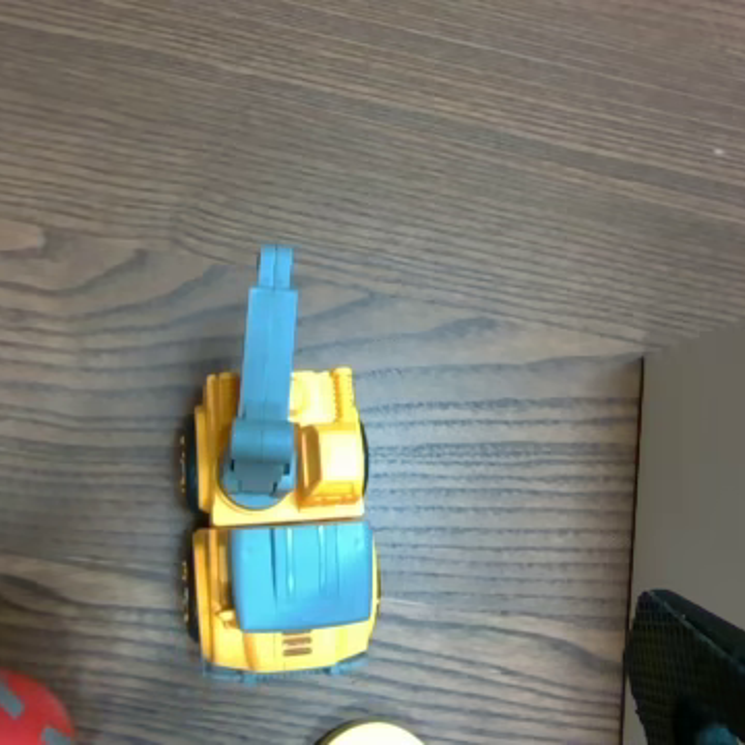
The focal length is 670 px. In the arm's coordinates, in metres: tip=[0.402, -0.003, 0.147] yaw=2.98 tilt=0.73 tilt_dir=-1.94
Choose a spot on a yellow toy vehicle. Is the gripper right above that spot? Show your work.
Yellow toy vehicle: at (282, 572)
Spot straight below the gripper: (241, 580)
Gap right in the image ≈ 0.011 m
Gap up in the image ≈ 0.003 m
Image right, in the arm's axes = (cos(yaw), sin(yaw)) = (cos(2.98), sin(2.98)) = (-0.987, 0.161)
Image up, in the arm's axes = (-sin(yaw), cos(yaw)) = (-0.161, -0.987)
Move = gap right × image right + gap up × image up = 0.011 × (-0.987, 0.161) + 0.003 × (-0.161, -0.987) = (-0.011, -0.001) m
Target = tip + move = (0.402, -0.003) + (-0.011, -0.001) = (0.391, -0.004) m
Distance to move = √((-0.011)² + (-0.001)²) = 0.011 m
Lined up (within 0.02 m)? 0.011 < 0.02, so yes
